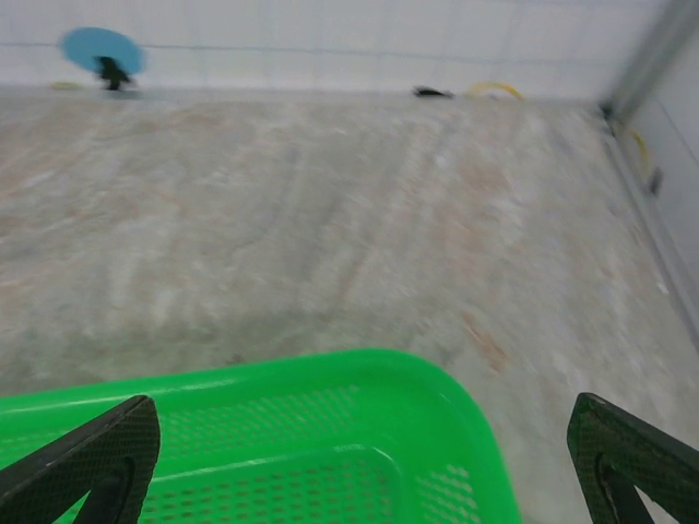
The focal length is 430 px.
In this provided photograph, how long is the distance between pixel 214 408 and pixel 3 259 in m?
0.279

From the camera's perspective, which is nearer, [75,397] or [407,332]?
[75,397]

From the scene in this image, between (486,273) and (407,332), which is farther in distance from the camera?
(486,273)

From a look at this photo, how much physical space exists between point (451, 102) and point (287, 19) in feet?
0.695

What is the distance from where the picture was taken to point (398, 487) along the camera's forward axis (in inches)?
11.44

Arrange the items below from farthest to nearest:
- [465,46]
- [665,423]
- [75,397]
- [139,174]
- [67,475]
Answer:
[465,46], [139,174], [665,423], [75,397], [67,475]

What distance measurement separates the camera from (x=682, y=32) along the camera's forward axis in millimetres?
448

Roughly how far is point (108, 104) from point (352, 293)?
366 mm

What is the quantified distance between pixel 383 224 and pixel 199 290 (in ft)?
0.585

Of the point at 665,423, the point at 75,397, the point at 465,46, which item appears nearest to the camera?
the point at 75,397

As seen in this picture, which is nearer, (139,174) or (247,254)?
(247,254)

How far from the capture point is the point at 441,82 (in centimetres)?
53.4

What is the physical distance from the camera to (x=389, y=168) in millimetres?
450

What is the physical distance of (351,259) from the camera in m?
0.389

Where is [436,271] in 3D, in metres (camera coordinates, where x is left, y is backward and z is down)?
(-0.075, -0.387, 0.008)

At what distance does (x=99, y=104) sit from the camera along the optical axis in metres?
0.484

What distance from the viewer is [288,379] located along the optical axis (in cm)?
23.6

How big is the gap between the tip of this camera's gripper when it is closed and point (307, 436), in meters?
0.209

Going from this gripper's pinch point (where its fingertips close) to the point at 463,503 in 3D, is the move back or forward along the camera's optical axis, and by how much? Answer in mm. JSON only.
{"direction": "forward", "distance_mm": 134}

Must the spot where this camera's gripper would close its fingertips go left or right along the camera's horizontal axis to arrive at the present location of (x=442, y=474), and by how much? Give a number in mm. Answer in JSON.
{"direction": "right", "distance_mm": 50}

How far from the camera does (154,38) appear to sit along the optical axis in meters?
0.477

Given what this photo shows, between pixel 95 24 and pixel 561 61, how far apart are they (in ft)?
1.759

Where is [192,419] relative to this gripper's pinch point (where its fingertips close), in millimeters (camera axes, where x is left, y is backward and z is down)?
(95, -150, 56)

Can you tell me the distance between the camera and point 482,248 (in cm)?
40.3

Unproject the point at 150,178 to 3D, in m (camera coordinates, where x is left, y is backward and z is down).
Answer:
(0.205, -0.429, -0.085)

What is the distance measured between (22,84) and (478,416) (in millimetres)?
628

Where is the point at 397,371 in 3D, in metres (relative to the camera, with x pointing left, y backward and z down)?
(-0.025, -0.242, 0.062)
